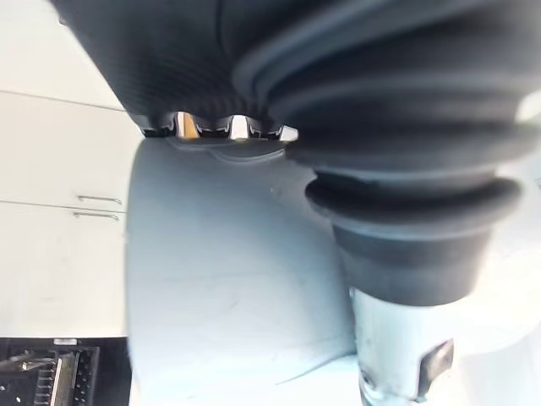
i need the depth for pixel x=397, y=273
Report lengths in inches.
2.5 inches.

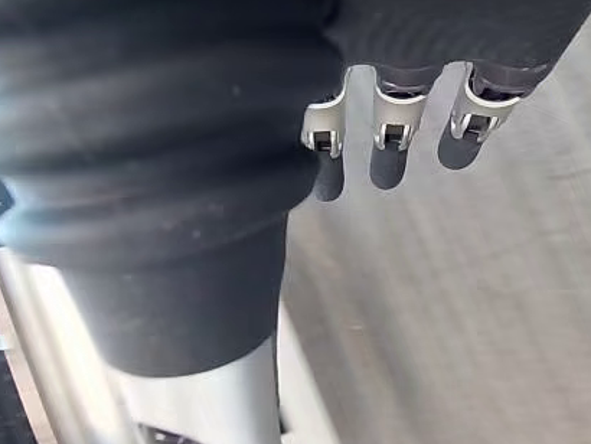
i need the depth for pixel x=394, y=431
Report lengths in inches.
34.6 inches.

